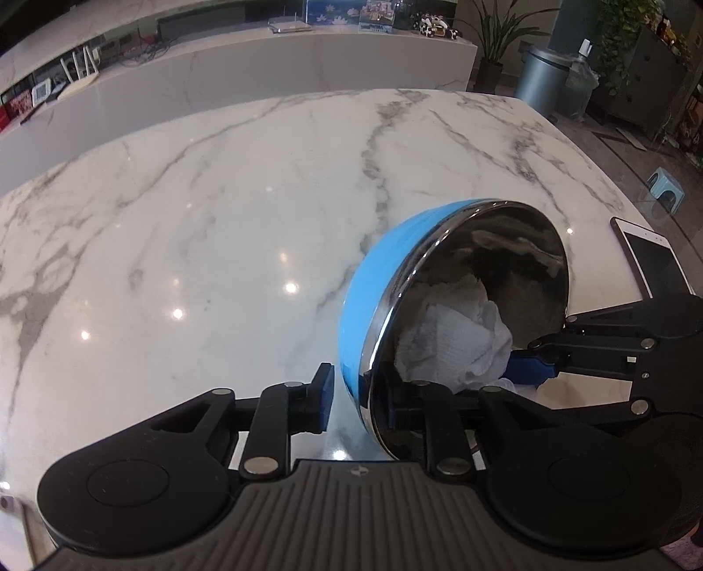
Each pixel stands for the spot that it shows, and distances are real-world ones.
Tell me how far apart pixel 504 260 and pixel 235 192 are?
0.782ft

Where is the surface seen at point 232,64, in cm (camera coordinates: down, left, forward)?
(-88.4, 48.6, 97.8)

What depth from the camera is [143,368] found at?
18.3 cm

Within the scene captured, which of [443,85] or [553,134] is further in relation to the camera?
[443,85]

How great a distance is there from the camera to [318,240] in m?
0.255

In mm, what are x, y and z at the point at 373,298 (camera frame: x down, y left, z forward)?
(2, -5, 109)

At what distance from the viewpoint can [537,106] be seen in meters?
1.357

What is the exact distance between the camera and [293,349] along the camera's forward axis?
0.204m

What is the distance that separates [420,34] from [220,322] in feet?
5.077

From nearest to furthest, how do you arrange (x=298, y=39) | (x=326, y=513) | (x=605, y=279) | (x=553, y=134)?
(x=326, y=513) → (x=605, y=279) → (x=553, y=134) → (x=298, y=39)

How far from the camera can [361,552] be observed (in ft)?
0.125

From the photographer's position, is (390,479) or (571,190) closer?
(390,479)

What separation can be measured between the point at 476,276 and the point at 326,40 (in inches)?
52.38

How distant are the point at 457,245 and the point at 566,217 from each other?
0.858ft

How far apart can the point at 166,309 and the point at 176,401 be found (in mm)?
70

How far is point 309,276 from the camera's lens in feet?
0.775

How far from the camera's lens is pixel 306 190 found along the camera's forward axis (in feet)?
0.939

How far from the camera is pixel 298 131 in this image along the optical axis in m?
0.347

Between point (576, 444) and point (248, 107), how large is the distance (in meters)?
0.475

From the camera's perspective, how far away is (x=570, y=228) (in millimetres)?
302

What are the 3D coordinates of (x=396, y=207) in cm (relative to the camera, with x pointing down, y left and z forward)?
(-7.6, -3.4, 28.4)

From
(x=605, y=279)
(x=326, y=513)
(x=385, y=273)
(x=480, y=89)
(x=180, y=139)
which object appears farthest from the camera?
(x=480, y=89)

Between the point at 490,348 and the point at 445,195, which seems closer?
the point at 490,348
